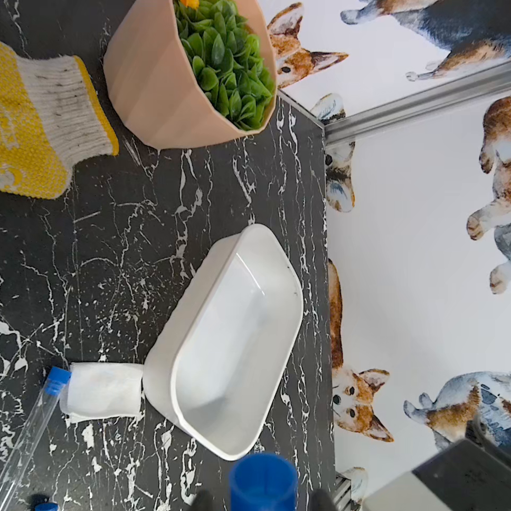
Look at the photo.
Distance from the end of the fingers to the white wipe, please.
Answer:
27.0 centimetres
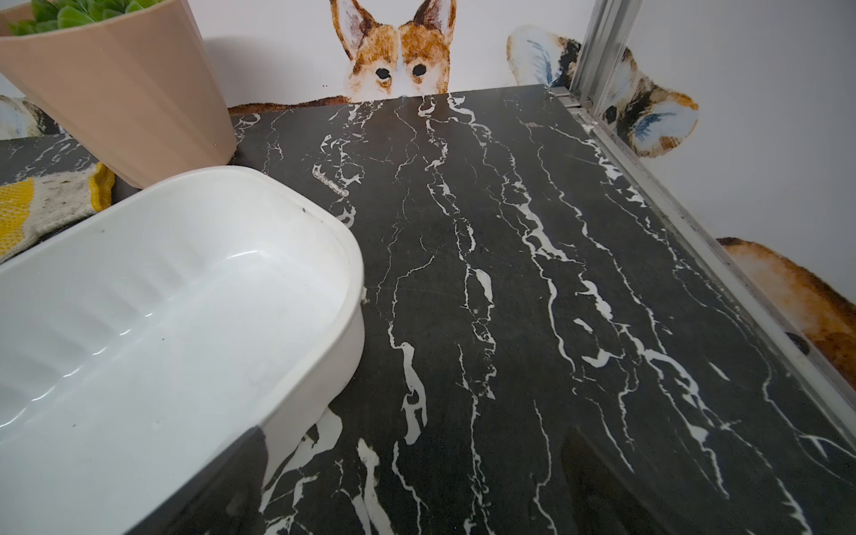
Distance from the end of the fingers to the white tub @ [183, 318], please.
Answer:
19.2 centimetres
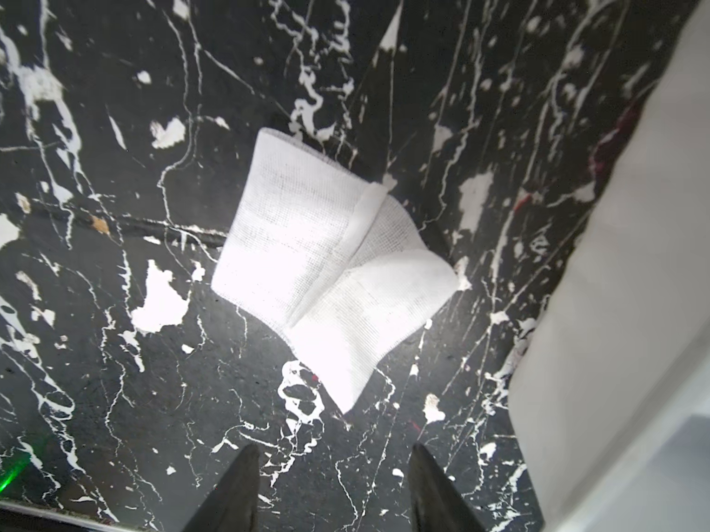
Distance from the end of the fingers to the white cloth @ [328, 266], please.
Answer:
6.6 centimetres
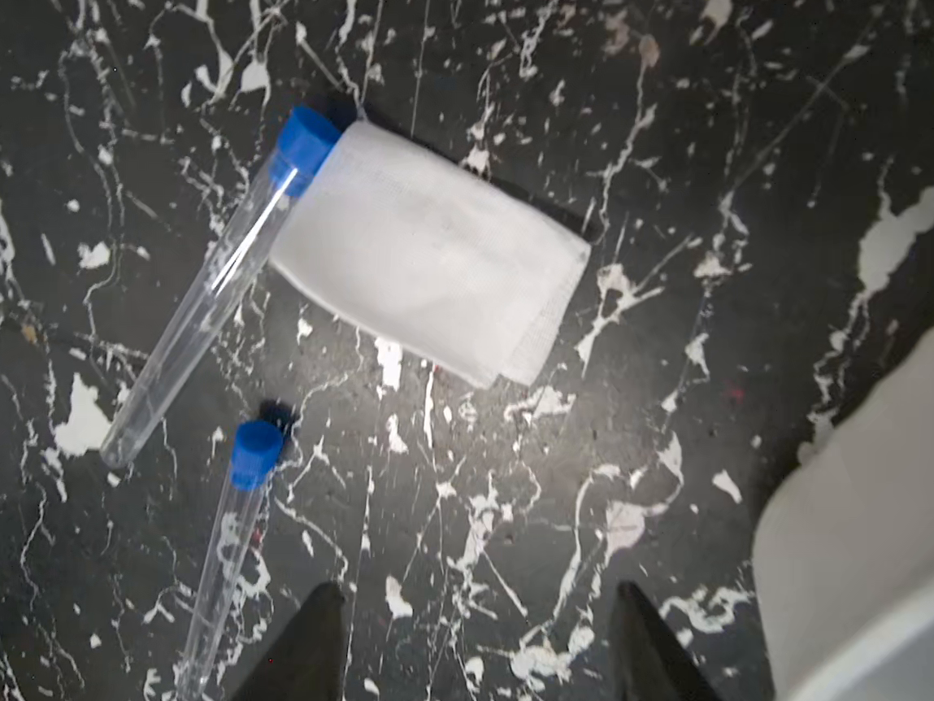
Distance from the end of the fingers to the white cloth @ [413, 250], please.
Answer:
9.2 centimetres
